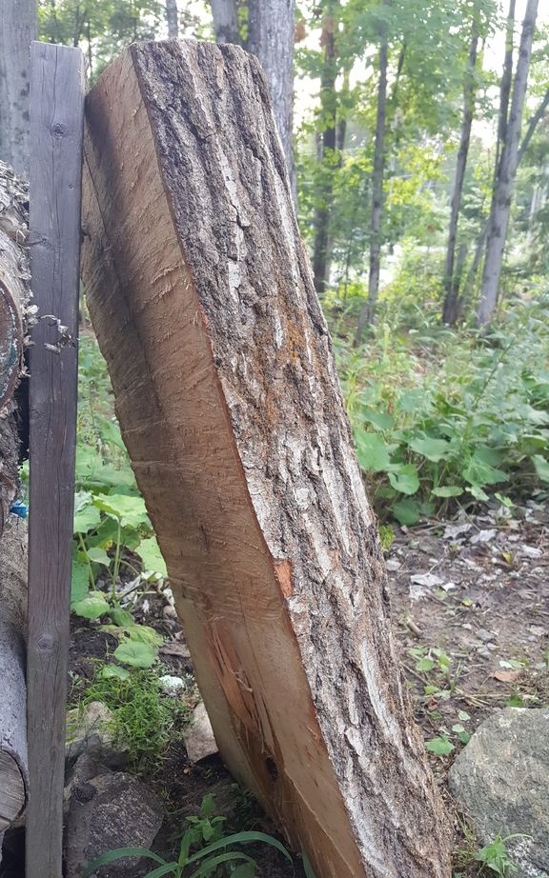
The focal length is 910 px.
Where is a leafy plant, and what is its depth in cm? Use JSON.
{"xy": [139, 712], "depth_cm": 186.8}
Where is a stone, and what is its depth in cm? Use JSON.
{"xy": [111, 823], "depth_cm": 163.4}
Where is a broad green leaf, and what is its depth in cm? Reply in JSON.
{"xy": [217, 862], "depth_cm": 153.8}
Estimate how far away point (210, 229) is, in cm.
129.2
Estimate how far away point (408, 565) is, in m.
2.764
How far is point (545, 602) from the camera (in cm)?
254.0
